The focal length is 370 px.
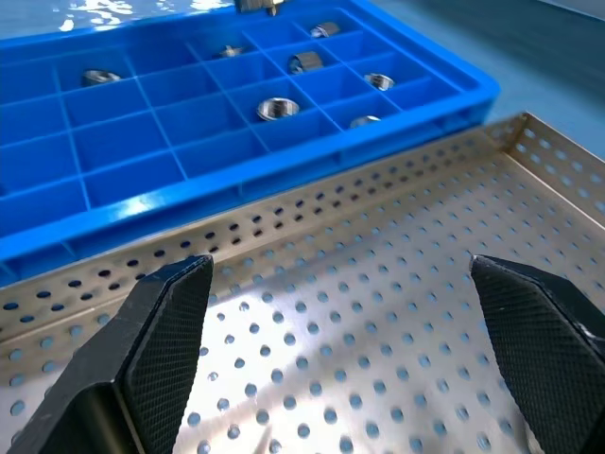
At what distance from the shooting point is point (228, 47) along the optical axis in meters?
0.360

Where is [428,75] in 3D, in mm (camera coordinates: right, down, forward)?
(111, -130, 313)

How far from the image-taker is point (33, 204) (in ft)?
0.719

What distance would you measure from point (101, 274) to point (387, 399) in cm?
16.2

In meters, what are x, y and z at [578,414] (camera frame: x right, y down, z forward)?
(0.047, 0.031, 0.062)

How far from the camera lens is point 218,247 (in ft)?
0.747

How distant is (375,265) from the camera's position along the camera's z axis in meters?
0.237

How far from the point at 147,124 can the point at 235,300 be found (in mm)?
151

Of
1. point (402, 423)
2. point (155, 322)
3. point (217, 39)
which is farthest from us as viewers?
point (217, 39)

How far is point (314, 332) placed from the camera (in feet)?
0.684

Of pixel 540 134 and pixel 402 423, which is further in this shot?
pixel 540 134

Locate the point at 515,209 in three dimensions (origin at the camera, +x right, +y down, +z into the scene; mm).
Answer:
(161, -15, 273)

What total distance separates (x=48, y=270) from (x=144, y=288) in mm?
144

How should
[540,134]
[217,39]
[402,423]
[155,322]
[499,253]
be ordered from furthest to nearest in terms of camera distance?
[217,39] > [540,134] > [499,253] > [402,423] > [155,322]

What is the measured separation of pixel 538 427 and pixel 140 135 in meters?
0.285

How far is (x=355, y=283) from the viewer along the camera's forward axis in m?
0.228

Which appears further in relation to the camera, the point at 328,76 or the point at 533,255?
the point at 328,76

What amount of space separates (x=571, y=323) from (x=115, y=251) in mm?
189

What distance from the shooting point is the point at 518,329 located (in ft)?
0.258

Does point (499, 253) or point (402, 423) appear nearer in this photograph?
point (402, 423)

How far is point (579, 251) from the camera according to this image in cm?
24.9

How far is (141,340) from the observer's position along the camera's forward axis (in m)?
0.064

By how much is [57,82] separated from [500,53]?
46.0cm
